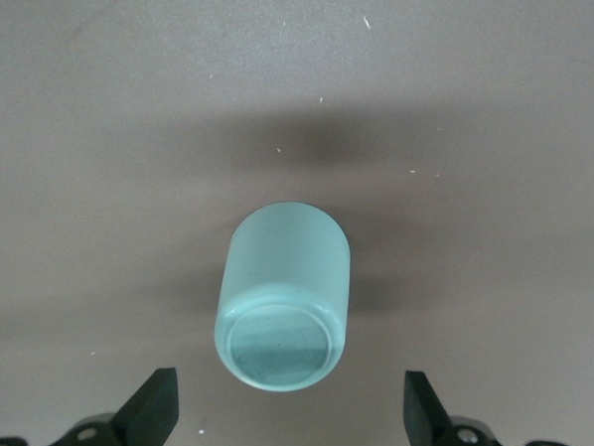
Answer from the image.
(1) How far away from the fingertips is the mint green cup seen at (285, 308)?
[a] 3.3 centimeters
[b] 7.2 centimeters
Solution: [a]
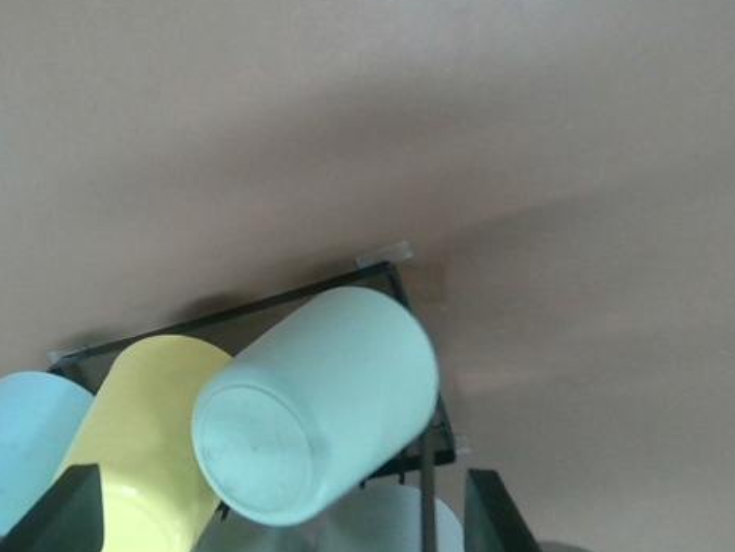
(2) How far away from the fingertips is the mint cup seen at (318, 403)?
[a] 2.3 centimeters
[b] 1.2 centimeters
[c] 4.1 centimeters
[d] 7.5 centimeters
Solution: [c]
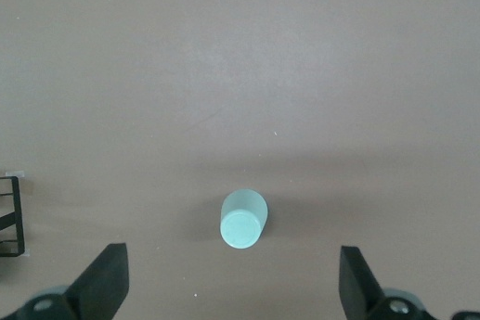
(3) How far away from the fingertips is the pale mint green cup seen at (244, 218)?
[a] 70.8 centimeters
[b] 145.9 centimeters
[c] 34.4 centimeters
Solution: [c]
